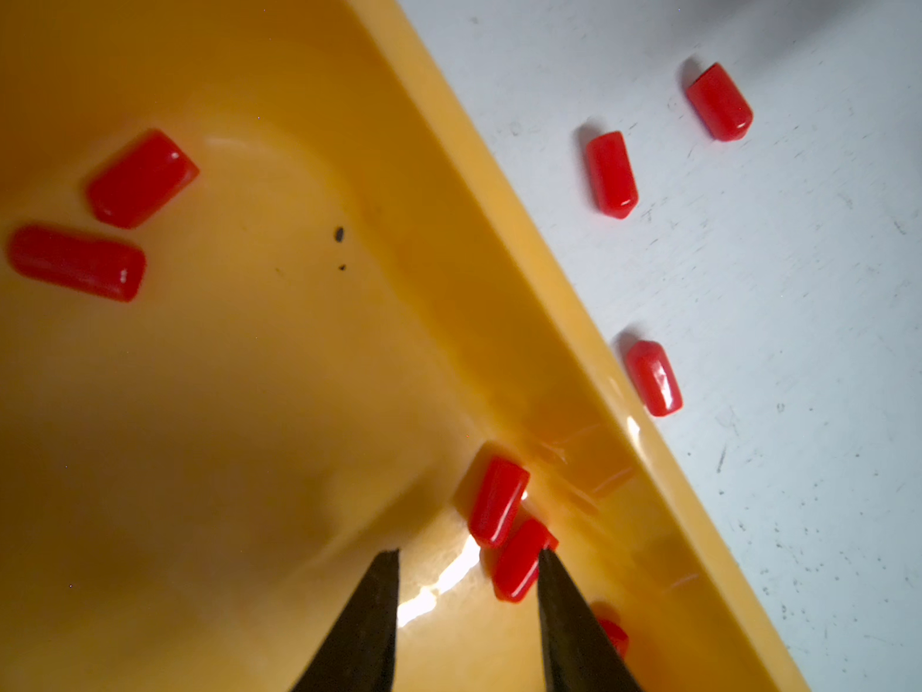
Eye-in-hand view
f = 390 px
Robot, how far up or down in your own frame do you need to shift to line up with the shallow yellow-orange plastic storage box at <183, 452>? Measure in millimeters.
up: 18
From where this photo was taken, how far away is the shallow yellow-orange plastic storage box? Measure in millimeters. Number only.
103
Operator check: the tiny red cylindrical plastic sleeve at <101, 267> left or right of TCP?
left
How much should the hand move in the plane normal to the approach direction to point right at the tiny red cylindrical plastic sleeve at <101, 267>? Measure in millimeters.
left: 86, up: 61
